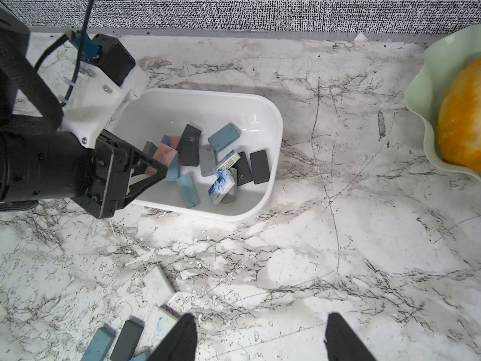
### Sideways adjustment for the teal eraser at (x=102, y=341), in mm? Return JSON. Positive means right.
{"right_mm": -214}

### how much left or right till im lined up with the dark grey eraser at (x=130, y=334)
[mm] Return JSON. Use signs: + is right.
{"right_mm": -175}

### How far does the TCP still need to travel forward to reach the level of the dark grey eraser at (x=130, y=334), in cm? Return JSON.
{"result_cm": 14.0}

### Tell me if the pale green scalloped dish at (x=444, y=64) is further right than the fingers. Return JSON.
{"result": true}

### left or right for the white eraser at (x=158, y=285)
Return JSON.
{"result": "left"}

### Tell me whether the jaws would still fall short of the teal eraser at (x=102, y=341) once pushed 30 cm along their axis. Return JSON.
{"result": false}

